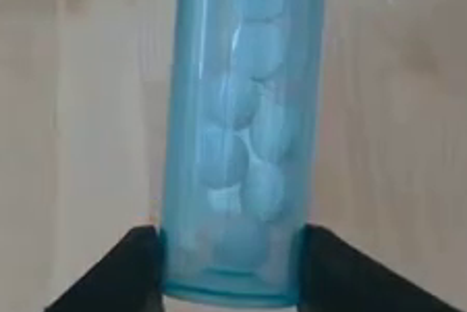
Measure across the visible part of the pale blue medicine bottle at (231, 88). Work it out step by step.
Real size ~ 2.2 cm
Edge pixels: (172, 86), (319, 92)
Apparent size = sqrt((319 - 172)**2 + (92 - 86)**2) = 147 px
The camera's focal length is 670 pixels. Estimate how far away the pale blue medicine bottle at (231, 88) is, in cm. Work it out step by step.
Distance = focal length * real size / apparent size = 670 * 2.2 / 147 = 10.0 cm
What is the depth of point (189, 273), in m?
0.097
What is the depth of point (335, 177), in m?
0.299
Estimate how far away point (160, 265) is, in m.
0.096
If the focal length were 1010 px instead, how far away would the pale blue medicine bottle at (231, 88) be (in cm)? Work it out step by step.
Distance = focal length * real size / apparent size = 1010 * 2.2 / 147 = 15.1 cm
